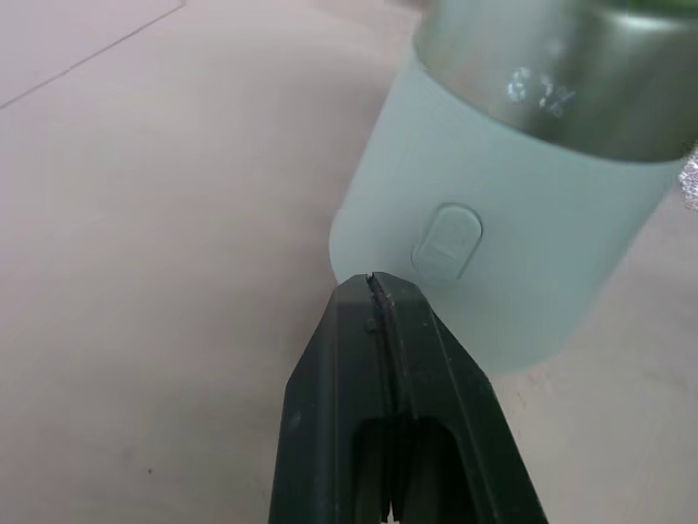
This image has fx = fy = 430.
**What would a ruler say the button is, lengthwise (cm)?**
1.7

**what depth is the button at
Report lengths in cm.**
8.8

**The button width (cm)?**
1.0

